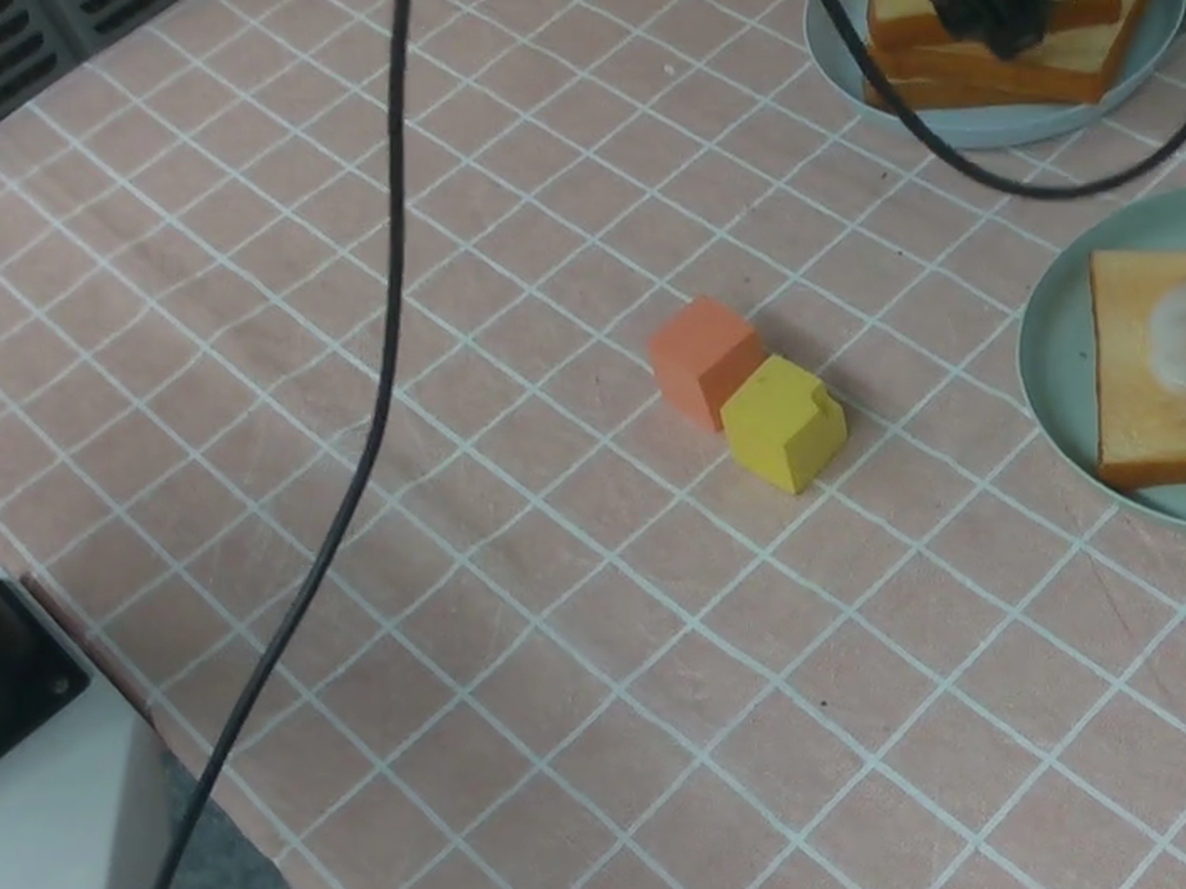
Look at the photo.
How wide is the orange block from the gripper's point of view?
4.0 cm
